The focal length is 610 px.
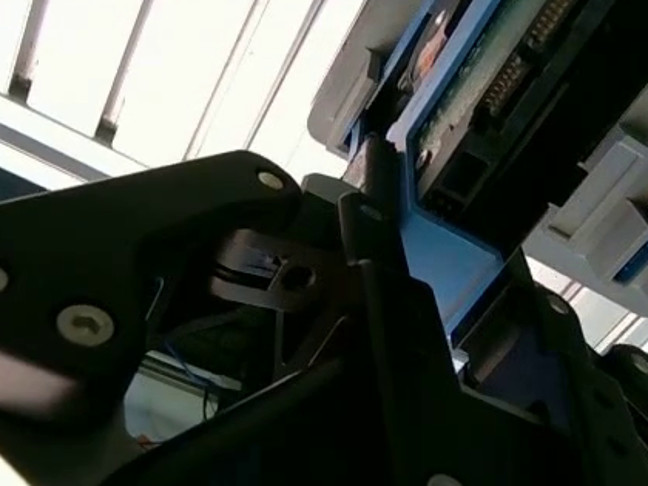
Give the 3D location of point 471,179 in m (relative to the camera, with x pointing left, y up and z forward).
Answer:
(-0.029, 0.012, 0.118)

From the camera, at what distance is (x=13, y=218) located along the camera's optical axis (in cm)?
7.9

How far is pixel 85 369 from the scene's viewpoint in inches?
2.55

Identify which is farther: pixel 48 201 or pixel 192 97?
pixel 192 97

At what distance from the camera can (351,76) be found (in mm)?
256

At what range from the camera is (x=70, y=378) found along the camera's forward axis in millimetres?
64

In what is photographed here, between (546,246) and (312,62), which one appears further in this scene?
(546,246)

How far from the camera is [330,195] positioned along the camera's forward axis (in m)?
0.125

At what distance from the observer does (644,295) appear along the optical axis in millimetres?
296

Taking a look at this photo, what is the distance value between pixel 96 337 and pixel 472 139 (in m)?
0.076

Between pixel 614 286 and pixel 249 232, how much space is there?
0.825 feet

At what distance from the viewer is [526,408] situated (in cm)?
9.6

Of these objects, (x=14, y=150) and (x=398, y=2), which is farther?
(x=14, y=150)

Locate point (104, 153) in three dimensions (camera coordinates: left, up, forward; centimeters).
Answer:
(10.2, 4.2, 29.6)

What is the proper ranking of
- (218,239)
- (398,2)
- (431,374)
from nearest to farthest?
(431,374) → (218,239) → (398,2)

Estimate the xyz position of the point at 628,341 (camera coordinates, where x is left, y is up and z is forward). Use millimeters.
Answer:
(-167, -54, 319)

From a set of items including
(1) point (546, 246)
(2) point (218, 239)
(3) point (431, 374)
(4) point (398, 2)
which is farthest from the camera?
(1) point (546, 246)

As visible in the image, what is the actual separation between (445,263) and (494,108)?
0.032 m

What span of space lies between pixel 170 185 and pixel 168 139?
0.666 ft

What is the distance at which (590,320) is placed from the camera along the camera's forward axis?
0.316 metres

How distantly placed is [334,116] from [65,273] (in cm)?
20.2

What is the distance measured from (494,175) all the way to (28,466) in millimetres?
89

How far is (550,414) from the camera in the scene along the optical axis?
88mm
